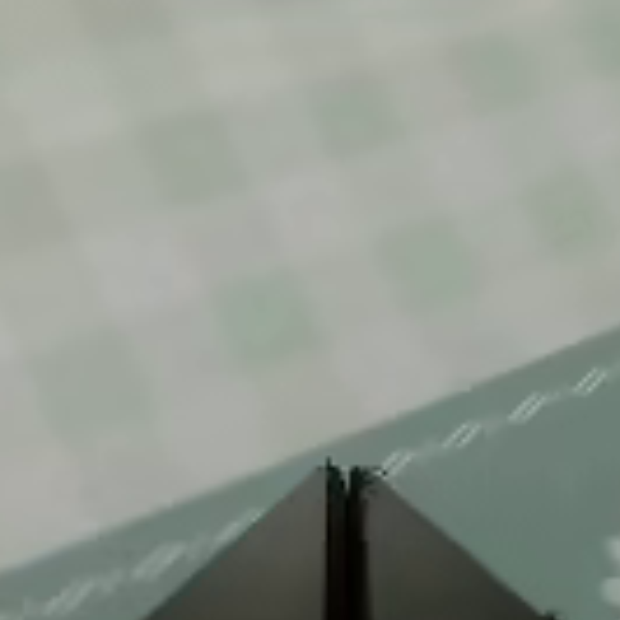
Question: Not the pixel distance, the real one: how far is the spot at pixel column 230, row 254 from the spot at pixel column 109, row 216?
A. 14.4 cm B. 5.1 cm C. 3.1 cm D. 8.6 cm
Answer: B.

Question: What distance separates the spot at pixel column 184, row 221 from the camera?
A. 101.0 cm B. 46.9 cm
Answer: B.

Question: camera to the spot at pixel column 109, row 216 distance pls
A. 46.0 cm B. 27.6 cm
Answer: A.

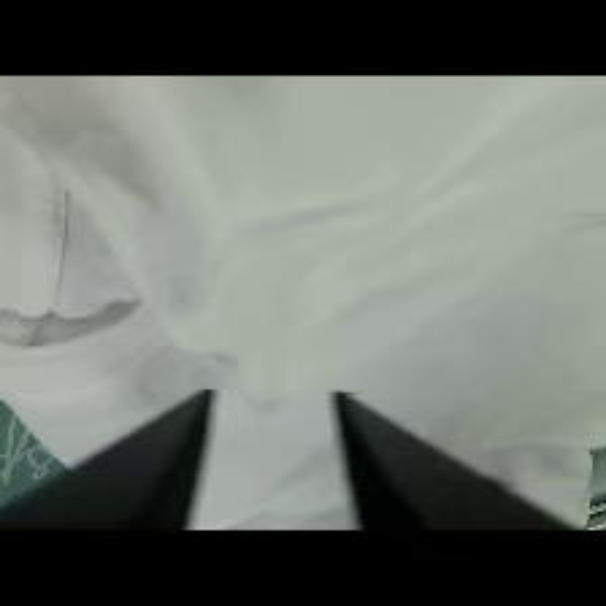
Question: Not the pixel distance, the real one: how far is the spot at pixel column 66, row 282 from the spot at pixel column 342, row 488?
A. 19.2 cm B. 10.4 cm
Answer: A.

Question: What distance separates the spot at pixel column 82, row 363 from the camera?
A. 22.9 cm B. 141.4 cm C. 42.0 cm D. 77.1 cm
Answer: A.

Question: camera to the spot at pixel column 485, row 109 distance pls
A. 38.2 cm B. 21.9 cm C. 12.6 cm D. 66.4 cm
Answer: B.

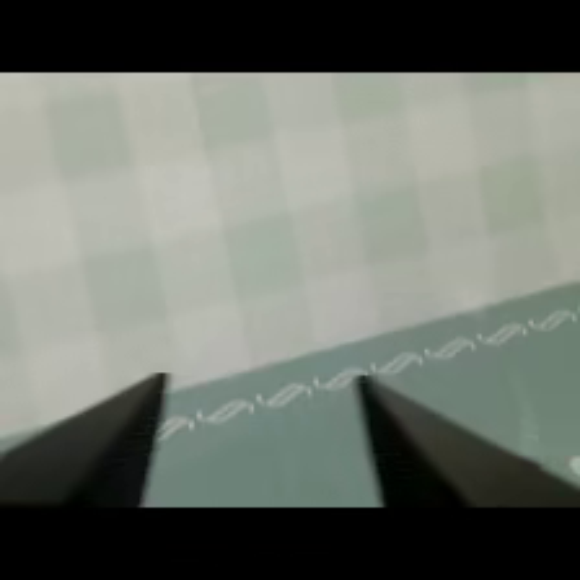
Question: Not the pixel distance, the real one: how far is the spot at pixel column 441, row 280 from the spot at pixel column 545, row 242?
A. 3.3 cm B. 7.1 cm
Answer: B.

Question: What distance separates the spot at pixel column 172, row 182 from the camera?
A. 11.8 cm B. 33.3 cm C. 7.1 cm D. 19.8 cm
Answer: B.

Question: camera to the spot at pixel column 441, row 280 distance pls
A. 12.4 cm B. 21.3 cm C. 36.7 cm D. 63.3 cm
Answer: C.

